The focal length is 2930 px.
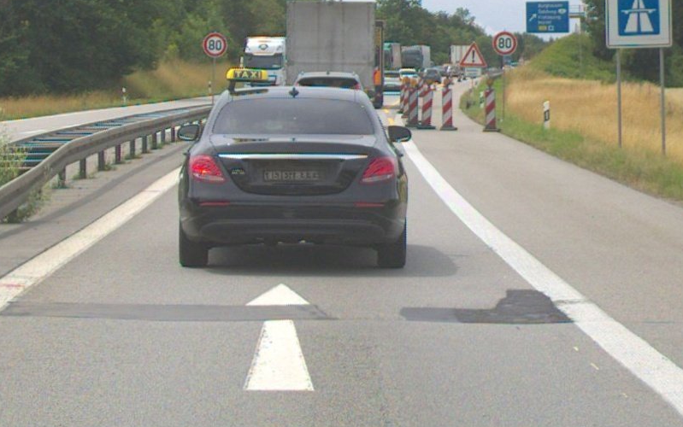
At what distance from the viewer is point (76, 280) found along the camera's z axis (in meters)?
22.1

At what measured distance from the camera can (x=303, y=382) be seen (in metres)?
15.1

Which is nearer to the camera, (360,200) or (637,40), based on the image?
(360,200)

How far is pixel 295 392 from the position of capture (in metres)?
14.6

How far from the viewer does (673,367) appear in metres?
16.0

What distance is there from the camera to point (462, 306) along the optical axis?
20.1 m

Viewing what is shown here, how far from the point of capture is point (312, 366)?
15.8m

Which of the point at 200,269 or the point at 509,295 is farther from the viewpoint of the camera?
the point at 200,269

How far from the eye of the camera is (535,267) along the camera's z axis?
2464 centimetres

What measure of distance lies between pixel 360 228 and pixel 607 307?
2.32 meters

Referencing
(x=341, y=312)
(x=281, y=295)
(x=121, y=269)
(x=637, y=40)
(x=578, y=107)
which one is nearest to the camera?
(x=341, y=312)

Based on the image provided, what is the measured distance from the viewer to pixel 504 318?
19.5m

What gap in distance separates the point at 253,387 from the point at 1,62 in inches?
297

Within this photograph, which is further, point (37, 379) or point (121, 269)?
point (121, 269)

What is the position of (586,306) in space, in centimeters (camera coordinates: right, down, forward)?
(171, 64, 2042)

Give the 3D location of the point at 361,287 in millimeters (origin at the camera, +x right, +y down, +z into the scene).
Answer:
(144, 547, 21845)

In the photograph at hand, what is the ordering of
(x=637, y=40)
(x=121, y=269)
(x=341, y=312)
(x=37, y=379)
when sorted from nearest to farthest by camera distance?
(x=37, y=379)
(x=341, y=312)
(x=121, y=269)
(x=637, y=40)

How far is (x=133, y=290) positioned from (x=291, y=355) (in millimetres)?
5135

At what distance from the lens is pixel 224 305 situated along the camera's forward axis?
19955 millimetres

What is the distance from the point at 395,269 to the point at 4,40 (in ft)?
13.0

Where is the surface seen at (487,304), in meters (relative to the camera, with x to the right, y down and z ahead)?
(1.02, 0.63, 20.48)

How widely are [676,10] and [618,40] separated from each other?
4.10 ft

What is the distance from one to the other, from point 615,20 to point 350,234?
34848 millimetres
